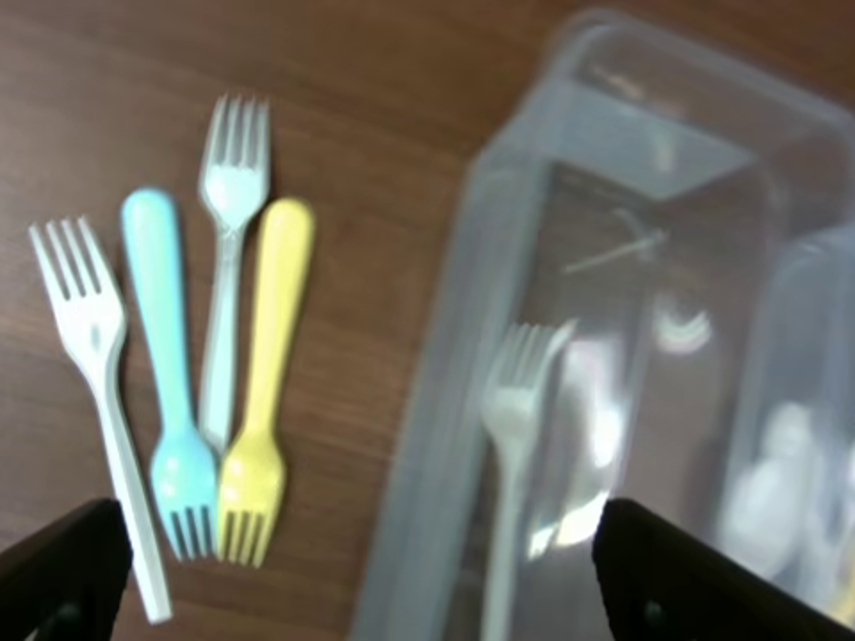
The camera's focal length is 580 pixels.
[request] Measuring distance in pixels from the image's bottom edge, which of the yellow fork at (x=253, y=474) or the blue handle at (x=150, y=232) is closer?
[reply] the yellow fork
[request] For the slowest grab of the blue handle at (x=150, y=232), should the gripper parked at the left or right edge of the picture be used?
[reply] right
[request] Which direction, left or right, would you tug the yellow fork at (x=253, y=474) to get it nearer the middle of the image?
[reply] right
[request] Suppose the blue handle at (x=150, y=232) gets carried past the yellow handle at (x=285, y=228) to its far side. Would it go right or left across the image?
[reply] right
